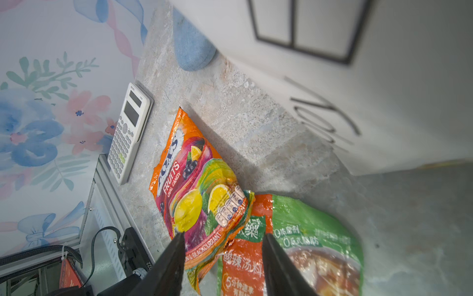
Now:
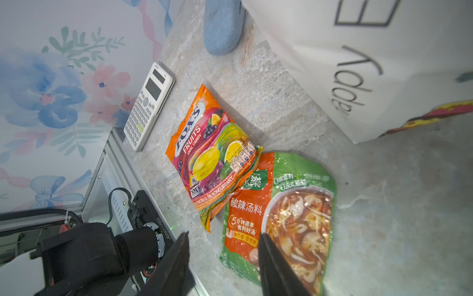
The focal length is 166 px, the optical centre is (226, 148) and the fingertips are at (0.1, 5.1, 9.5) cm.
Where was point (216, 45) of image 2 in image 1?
[188, 60]
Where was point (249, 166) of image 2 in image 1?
[239, 219]
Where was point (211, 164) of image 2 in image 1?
[194, 213]
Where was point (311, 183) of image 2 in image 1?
[325, 244]
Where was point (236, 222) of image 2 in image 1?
[231, 284]
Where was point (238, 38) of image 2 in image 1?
[214, 48]
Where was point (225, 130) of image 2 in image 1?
[207, 169]
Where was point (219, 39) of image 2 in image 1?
[191, 52]
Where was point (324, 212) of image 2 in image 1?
[348, 289]
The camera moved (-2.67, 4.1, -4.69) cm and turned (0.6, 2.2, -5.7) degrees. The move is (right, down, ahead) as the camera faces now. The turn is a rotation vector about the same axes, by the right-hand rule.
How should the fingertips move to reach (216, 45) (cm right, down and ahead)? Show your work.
Same point in image 1: (188, 60)
Lens distortion: small
Without the rotation = (188, 60) rotated by (-0.6, -2.2, 5.7) degrees = (190, 58)
Parallax in x = 190 - 216 = -26 px
Pixels from centre = 190 - 226 = -36 px
Depth = (focal length * move right - pixels from centre * move ahead) / parallax = (166 * (-2.67) - (-36) * (-4.69)) / (-26) = (-443.22 - 168.84) / (-26) = -612.06 / (-26) = 23.5 cm
Right of the camera ≈ -1.4 cm
Down from the camera ≈ -13.6 cm
Offset = (right, down, depth) - fingertips = (-1.4, -13.6, 23.5) - (0.1, 5.1, 9.5) = (-1.5, -18.7, 14.0) cm
Between the fingers? no
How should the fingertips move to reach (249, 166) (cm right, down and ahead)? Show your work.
Same point in image 1: (239, 219)
Lens distortion: small
Without the rotation = (239, 219) rotated by (-0.6, -2.2, 5.7) degrees = (225, 222)
Parallax in y = 222 - 166 = 56 px
Pixels from centre = 222 - 148 = 74 px
Depth = (focal length * move down - pixels from centre * move ahead) / parallax = (166 * 4.1 - 74 * (-4.69)) / 56 = (680.6 - (-347.06)) / 56 = 1027.66 / 56 = 18.4 cm
Right of the camera = (x - centre x) * depth / focal length = (249 - 226) * 18.4 / 166 = 2.5 cm
Down from the camera = (y - centre y) * depth / focal length = (166 - 148) * 18.4 / 166 = 2.0 cm
Offset = (right, down, depth) - fingertips = (2.5, 2.0, 18.4) - (0.1, 5.1, 9.5) = (2.4, -3.1, 8.9) cm
Between the fingers? no
